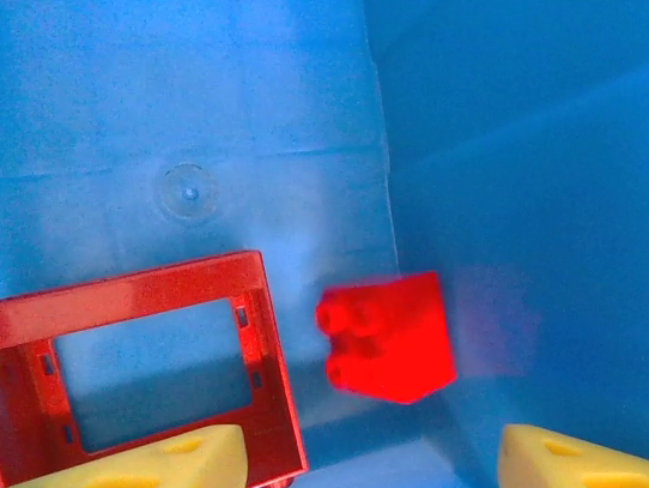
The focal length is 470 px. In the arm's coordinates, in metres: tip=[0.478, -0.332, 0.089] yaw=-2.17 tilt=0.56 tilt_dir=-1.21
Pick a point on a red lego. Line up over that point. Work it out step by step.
Red lego: at (384, 327)
Where the gripper would land: (307, 385)
Offset right in the image ≈ 0.015 m
Offset up in the image ≈ 0.021 m
Image right, in the arm's axes = (cos(yaw), sin(yaw)) = (cos(-2.17), sin(-2.17)) = (-0.564, -0.826)
Image up, in the arm's axes = (-sin(yaw), cos(yaw)) = (0.826, -0.564)
Move = offset right × image right + offset up × image up = 0.015 × (-0.564, -0.826) + 0.021 × (0.826, -0.564) = (0.009, -0.024) m
Target = tip + move = (0.478, -0.332) + (0.009, -0.024) = (0.487, -0.356) m
Distance to move = √(0.009² + (-0.024)²) = 0.026 m
Lined up before moving (within 0.02 m)? 0.026 ≥ 0.02, so no
